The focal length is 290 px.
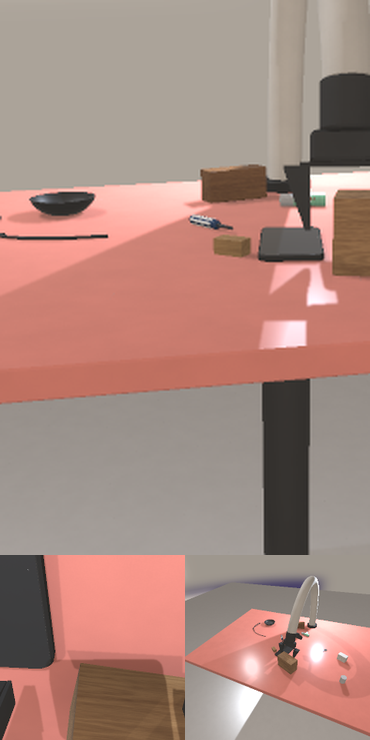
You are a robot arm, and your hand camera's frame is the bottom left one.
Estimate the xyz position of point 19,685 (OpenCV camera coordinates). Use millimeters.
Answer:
(-51, 26, 201)

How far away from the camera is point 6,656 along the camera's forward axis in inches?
6.43

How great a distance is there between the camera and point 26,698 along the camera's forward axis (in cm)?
21.4

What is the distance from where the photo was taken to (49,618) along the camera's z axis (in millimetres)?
143

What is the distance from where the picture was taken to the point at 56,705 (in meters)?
0.221

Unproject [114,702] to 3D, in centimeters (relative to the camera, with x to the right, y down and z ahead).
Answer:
(1.2, 3.1, 16.4)

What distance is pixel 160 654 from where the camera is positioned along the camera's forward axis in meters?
0.168

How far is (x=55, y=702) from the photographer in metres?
0.216

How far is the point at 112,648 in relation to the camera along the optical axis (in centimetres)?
16.6

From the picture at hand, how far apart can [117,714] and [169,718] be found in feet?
0.101

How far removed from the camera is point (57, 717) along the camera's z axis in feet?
0.774

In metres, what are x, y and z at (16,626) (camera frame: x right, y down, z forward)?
(-0.038, -0.010, 0.145)

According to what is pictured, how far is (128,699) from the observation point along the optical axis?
0.167 m
